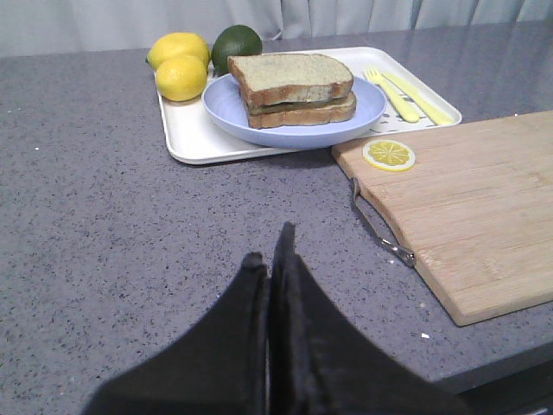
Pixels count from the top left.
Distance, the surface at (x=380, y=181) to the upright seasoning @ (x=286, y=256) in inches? I can't find the upright seasoning in this picture.
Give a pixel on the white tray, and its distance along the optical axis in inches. (x=186, y=143), 19.6 in
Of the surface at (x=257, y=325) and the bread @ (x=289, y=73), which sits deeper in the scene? The bread @ (x=289, y=73)
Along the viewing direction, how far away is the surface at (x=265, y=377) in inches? 3.4 in
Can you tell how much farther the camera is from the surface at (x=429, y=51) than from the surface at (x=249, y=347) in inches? 27.5 in
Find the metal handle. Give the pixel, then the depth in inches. (x=380, y=228), 15.6 in
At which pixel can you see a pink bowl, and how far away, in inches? I can't answer that: there isn't a pink bowl in the photo.
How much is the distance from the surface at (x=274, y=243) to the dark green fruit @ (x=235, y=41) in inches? 13.6 in
